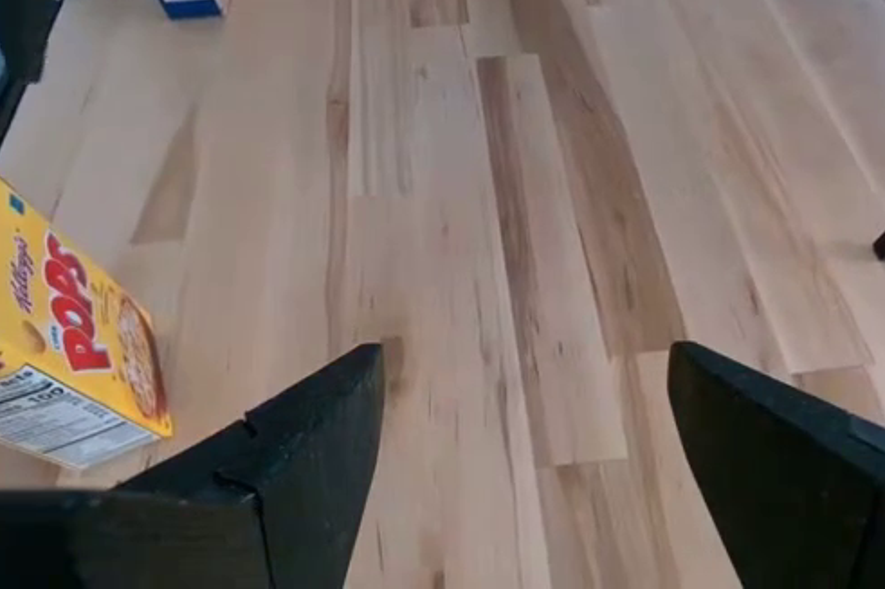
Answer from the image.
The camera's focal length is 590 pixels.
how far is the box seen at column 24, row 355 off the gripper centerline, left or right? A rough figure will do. Something like 16 centimeters left.
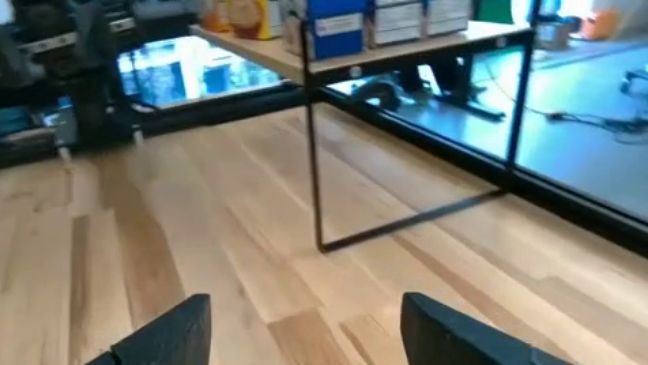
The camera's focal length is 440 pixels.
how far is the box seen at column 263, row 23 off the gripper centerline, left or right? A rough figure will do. Something like 2 centimeters left.
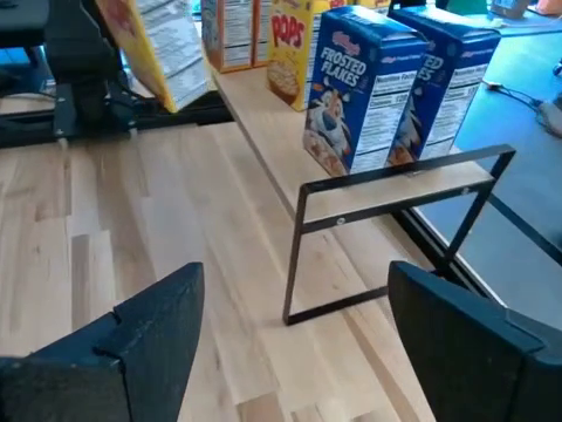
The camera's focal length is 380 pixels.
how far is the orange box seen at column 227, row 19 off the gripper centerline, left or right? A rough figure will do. Something like 6 centimeters left.
